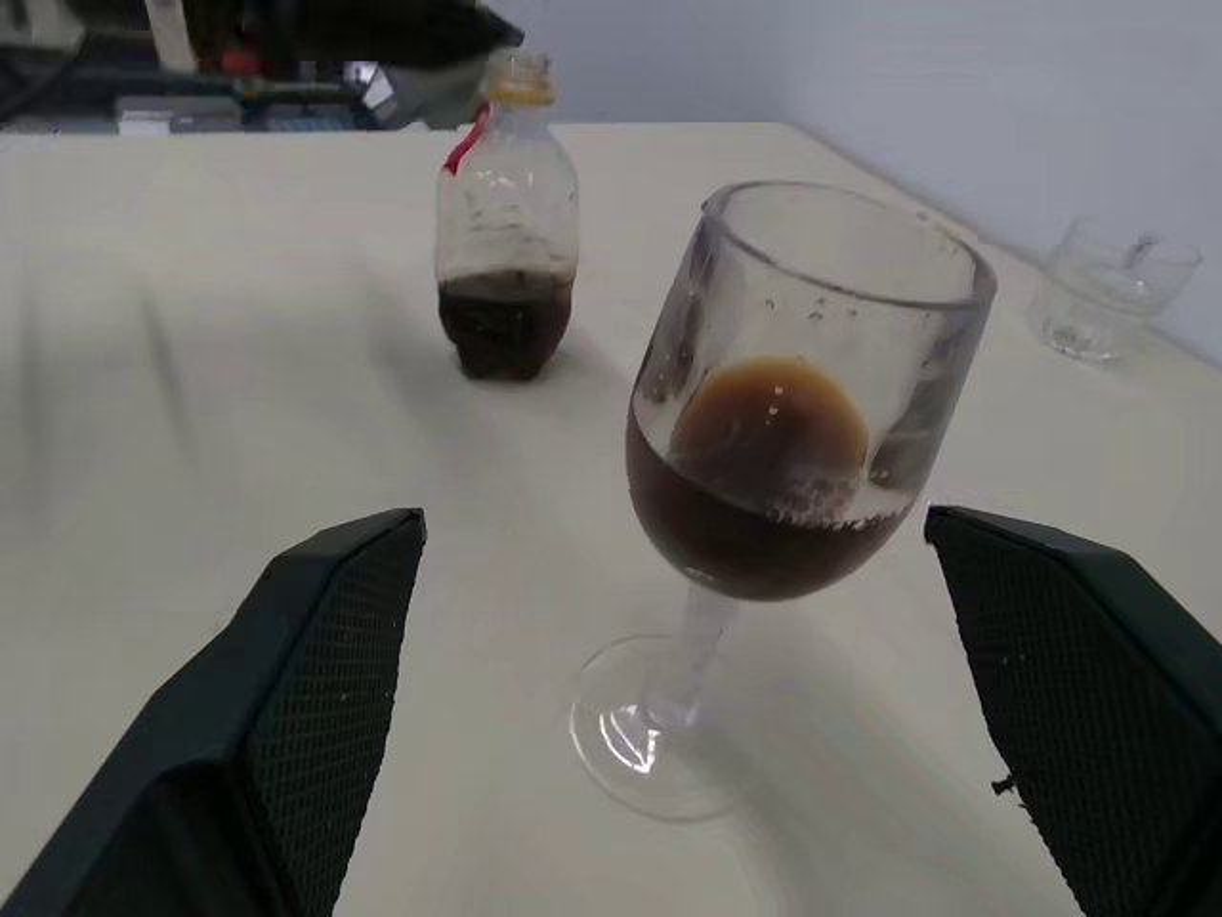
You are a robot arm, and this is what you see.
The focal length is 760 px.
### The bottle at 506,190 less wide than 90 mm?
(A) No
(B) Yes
(B)

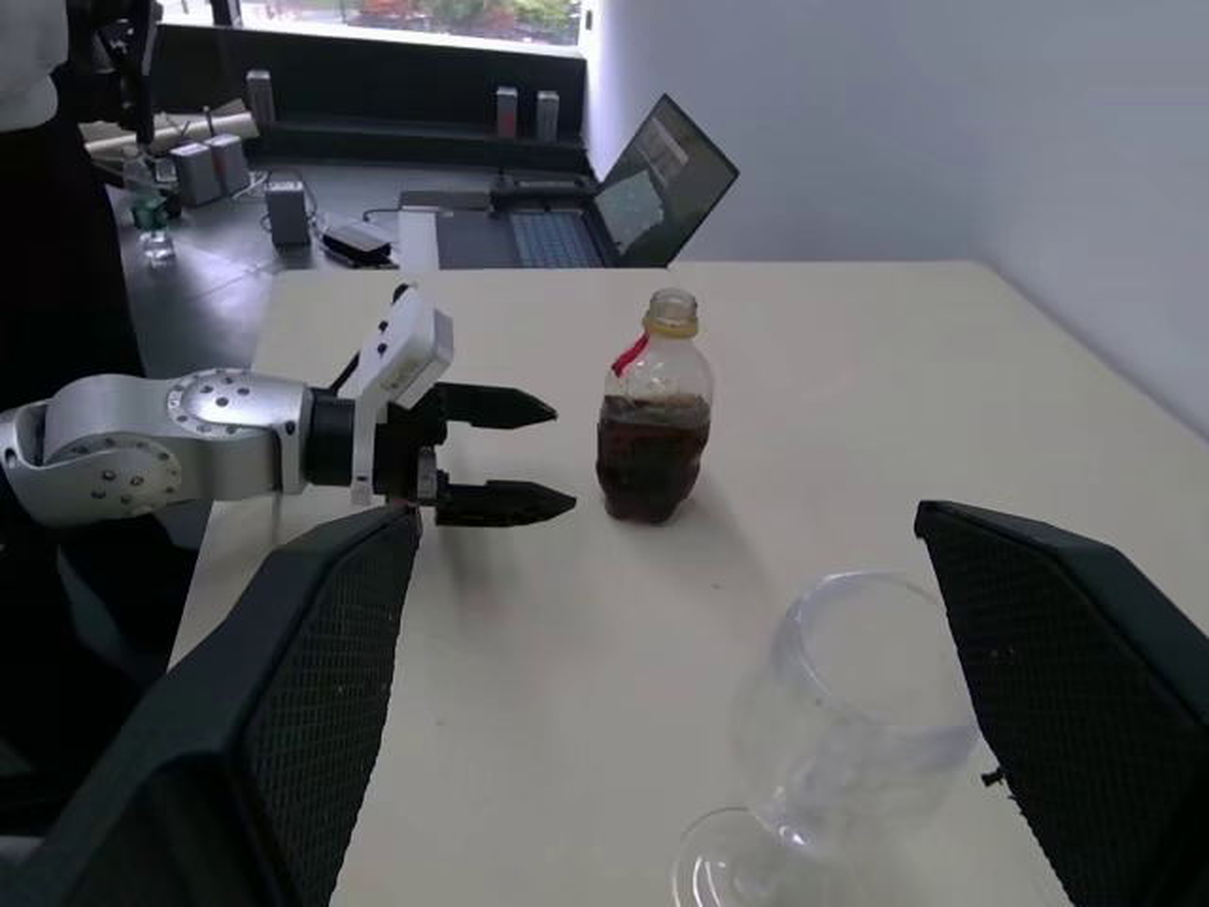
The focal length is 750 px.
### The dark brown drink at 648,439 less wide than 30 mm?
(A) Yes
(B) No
(B)

